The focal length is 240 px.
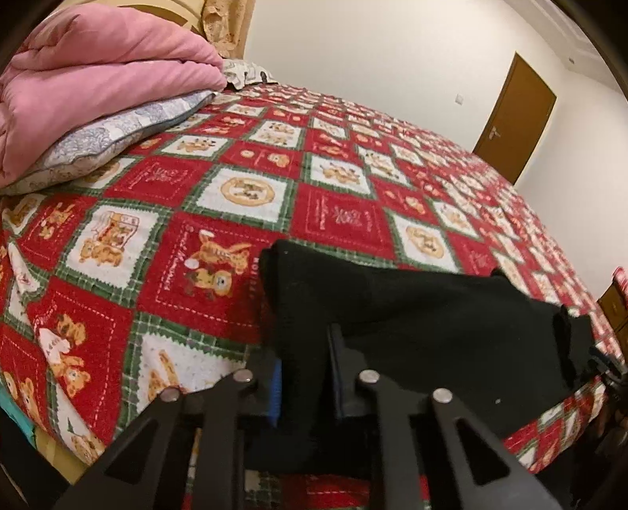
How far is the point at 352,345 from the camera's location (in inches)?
4.86

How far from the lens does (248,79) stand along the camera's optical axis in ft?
2.439

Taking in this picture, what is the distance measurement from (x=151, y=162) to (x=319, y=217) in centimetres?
19.5

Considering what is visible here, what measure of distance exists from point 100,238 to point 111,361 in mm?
99

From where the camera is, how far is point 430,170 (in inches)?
18.95

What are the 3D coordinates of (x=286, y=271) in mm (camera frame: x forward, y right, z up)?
(140, -16, -10)

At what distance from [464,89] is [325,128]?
2269 millimetres

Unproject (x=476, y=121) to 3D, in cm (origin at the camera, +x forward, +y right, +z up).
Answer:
(179.1, 167.3, 139.5)

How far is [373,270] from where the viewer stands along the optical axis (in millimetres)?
162

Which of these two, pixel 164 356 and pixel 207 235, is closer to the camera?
pixel 164 356

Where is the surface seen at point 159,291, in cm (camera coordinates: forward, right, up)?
(12.2, -9.2, -2.1)

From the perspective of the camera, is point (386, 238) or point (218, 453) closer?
point (218, 453)

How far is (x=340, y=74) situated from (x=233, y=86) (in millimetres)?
1510

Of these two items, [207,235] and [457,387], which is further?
[207,235]

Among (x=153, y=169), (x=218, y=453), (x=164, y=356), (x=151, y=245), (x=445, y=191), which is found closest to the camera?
(x=218, y=453)

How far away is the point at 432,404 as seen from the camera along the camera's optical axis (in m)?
0.059

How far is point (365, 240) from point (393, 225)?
4.9 centimetres

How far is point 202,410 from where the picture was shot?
5.8 centimetres

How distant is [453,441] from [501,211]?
2.265ft

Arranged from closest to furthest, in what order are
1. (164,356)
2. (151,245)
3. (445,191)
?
(164,356) → (151,245) → (445,191)

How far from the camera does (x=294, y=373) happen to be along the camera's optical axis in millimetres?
109

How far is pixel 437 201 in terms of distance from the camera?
13.41 inches

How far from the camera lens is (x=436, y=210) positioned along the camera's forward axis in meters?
0.311
